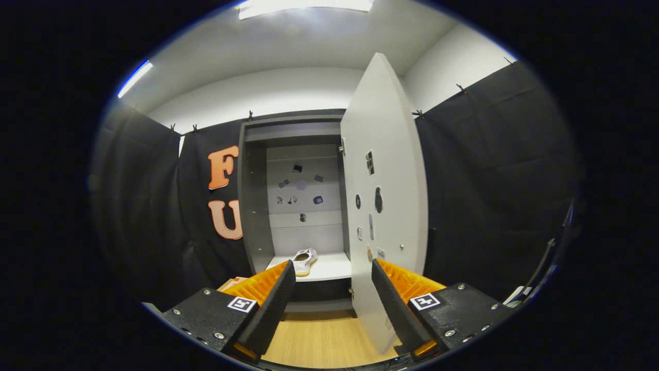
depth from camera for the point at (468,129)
Around 727 mm.

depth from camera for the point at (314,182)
Around 810 mm.

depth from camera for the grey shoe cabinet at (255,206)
Around 595 mm.

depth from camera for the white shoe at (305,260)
Around 551 mm.

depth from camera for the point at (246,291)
Around 85 mm.

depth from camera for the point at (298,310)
Around 516 mm.

